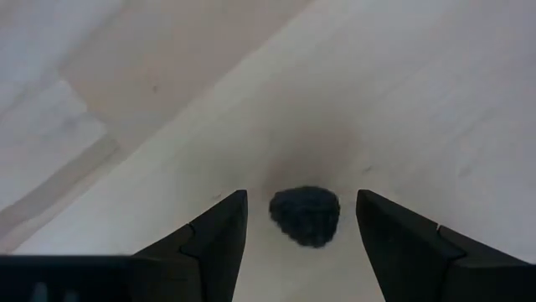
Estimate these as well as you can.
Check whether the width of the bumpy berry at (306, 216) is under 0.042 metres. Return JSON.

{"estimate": true}

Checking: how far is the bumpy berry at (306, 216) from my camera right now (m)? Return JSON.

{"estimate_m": 0.111}

